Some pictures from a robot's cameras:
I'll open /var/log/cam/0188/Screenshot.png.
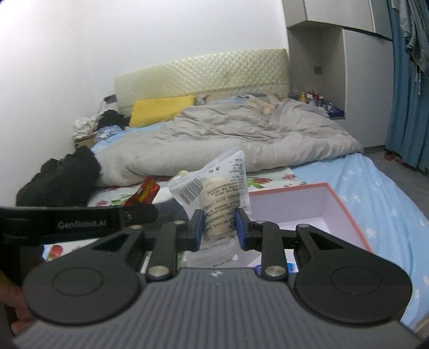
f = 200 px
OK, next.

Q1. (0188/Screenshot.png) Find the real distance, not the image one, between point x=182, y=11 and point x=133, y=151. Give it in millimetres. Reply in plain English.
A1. Approximately 1647 millimetres.

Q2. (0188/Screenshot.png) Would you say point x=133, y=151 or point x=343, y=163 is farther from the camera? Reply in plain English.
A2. Looks like point x=133, y=151.

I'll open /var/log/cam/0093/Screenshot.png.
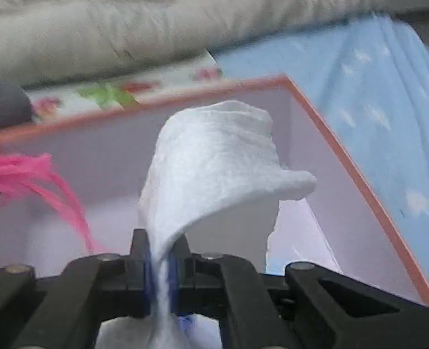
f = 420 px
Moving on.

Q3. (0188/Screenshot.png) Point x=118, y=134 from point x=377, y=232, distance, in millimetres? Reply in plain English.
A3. My estimate is 1847 millimetres.

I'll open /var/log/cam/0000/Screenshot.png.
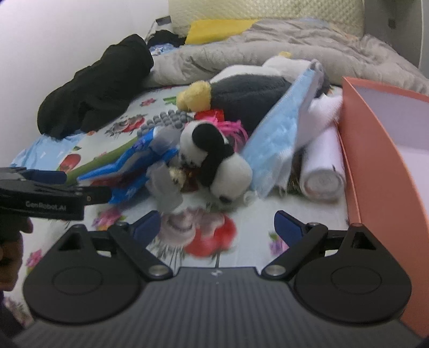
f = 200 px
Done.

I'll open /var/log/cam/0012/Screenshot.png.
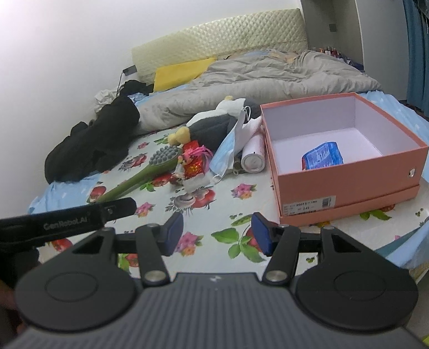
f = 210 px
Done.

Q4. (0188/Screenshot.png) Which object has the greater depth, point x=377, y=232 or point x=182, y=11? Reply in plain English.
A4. Point x=182, y=11 is the more distant one.

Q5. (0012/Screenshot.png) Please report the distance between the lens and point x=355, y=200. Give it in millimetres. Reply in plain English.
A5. Depth: 292 millimetres.

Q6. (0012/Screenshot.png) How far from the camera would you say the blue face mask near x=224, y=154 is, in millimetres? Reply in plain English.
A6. About 536 millimetres from the camera.

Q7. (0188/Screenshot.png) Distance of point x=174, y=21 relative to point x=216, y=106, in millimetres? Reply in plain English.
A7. roughly 1259 millimetres

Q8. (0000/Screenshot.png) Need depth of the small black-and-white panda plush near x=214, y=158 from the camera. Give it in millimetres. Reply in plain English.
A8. About 223 millimetres from the camera.

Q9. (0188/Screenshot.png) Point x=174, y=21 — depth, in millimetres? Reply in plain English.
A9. It's 1602 millimetres away.

